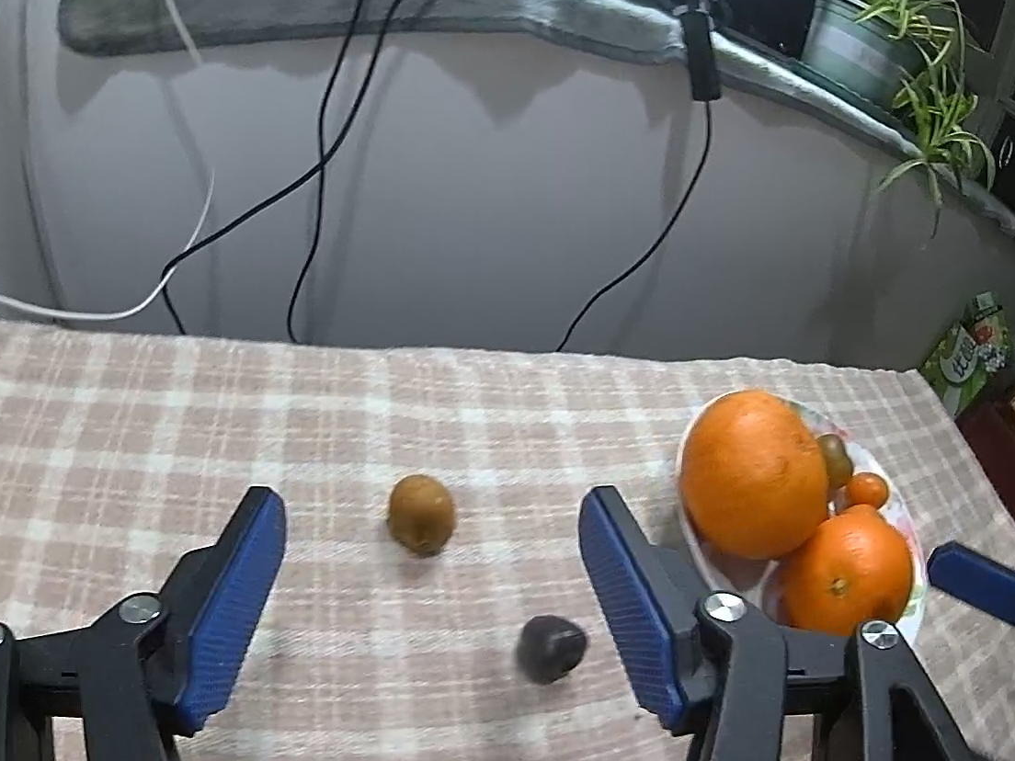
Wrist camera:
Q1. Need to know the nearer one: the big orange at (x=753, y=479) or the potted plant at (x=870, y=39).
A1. the big orange

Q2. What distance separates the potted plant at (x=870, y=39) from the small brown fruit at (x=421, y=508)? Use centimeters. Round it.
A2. The distance is about 63 cm.

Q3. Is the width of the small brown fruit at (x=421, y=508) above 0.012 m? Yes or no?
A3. Yes

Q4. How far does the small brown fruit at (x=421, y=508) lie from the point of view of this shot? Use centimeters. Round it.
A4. Looks like 21 cm.

